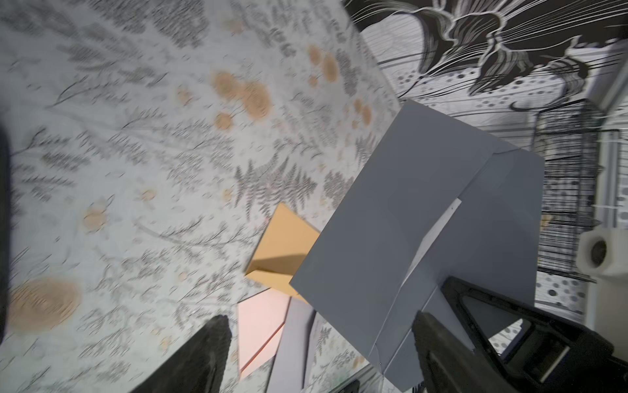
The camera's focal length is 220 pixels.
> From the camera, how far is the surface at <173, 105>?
8.8 in
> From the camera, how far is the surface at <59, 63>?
6.5 in
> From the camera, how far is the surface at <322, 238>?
8.6 in
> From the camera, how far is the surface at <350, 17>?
16.8 in
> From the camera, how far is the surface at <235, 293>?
11.6 in
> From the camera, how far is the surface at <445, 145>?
8.1 in
